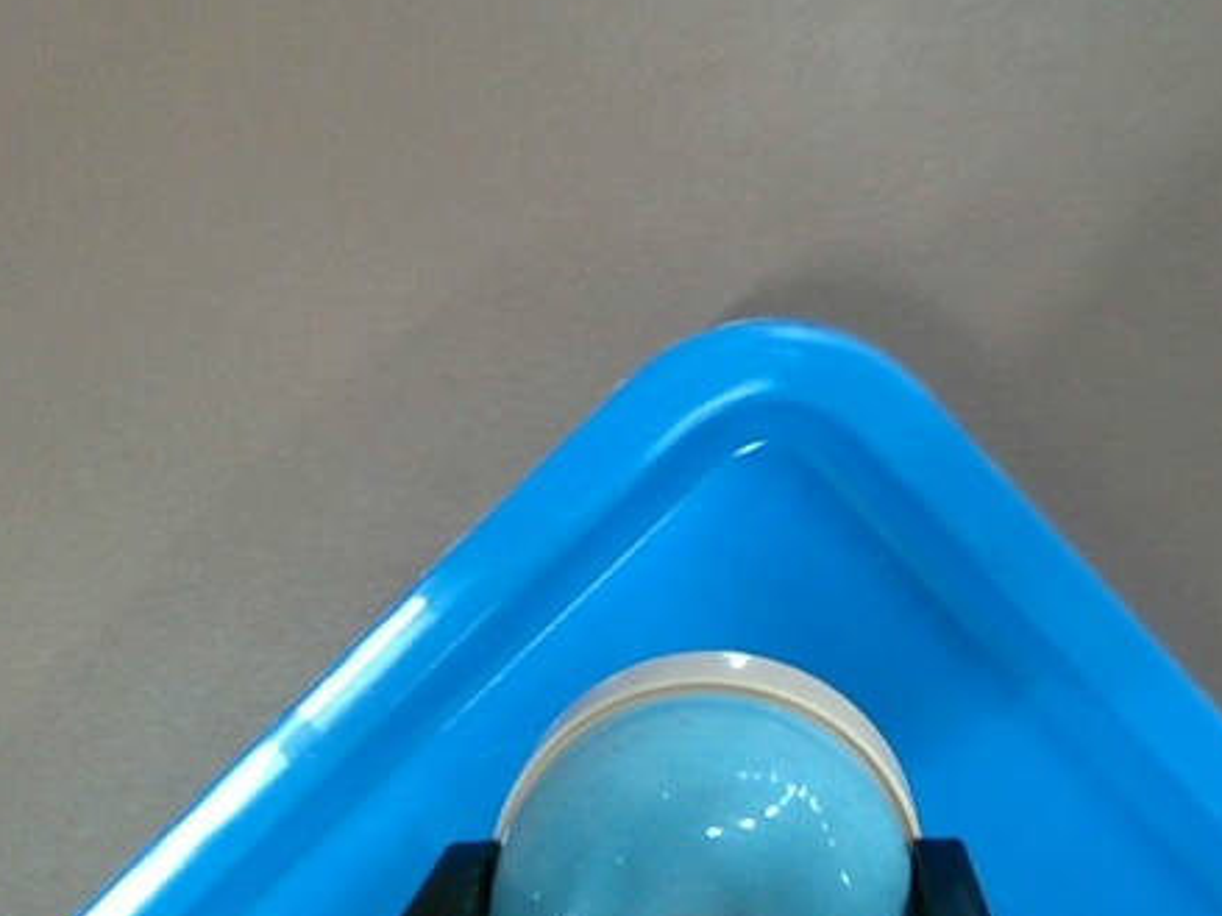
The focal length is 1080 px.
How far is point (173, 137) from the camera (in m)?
0.22
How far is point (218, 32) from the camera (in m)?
0.22
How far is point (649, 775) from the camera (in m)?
0.13
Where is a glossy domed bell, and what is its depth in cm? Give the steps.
Pixel: (700, 895)
Edges: (494, 895), (908, 903)
Size in pixels = sqrt((908 - 494)**2 + (903 - 895)**2) = 414 px
Real size ~ 5.2 cm
Depth = focal length * real size / size in pixels = 1080 * 5.2 / 414 = 13.6 cm
